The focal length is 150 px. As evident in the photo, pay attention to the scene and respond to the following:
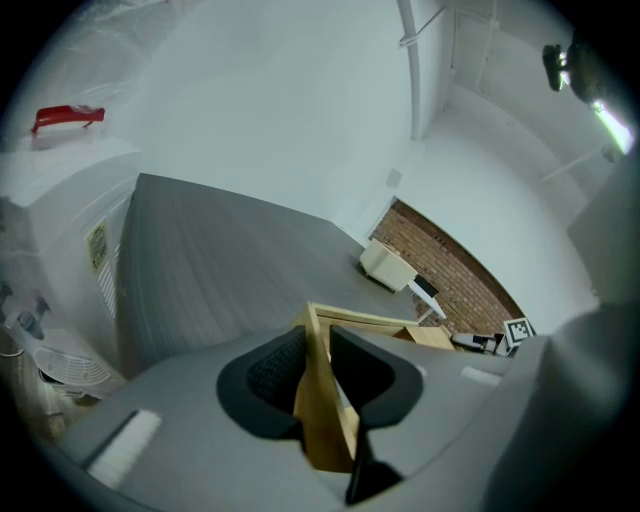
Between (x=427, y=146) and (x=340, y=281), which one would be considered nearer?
(x=340, y=281)

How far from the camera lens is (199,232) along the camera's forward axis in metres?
0.224

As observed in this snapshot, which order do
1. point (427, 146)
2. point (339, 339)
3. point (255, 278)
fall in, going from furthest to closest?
point (427, 146) → point (255, 278) → point (339, 339)

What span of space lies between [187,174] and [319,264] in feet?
1.549

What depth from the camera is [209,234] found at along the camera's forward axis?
23.7cm

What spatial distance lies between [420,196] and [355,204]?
0.875 metres

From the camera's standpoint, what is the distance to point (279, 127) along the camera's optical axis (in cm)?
43.5

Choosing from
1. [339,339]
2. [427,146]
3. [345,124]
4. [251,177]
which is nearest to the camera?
[339,339]

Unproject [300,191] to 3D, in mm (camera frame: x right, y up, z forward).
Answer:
(-79, 337, 750)

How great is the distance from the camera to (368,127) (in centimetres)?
73.7

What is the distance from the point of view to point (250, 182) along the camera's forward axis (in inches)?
20.33

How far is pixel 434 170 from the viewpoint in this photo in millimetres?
1363

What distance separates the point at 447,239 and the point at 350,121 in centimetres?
173.0

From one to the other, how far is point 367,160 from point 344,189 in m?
0.291

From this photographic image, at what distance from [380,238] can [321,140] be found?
156.7 centimetres

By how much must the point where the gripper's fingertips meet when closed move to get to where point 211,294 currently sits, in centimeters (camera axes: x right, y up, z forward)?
(-13.2, 0.8, 4.6)

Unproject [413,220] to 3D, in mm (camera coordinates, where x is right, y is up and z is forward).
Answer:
(1223, 446, 1676)

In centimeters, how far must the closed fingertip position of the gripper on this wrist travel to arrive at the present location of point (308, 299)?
15.0

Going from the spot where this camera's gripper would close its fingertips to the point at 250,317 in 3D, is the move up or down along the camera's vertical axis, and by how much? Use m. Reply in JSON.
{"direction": "down", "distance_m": 0.020}

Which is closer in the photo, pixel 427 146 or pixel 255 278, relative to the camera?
pixel 255 278

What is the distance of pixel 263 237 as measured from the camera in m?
0.346

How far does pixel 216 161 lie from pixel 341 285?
1.718 ft

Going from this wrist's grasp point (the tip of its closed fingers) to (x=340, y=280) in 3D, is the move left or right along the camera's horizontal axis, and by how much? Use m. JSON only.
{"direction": "right", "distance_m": 0.058}

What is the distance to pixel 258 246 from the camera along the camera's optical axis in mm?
302

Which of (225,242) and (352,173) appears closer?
(225,242)

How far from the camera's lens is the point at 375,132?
814mm

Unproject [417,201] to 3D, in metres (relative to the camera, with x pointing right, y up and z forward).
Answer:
(1.188, 0.639, 1.516)
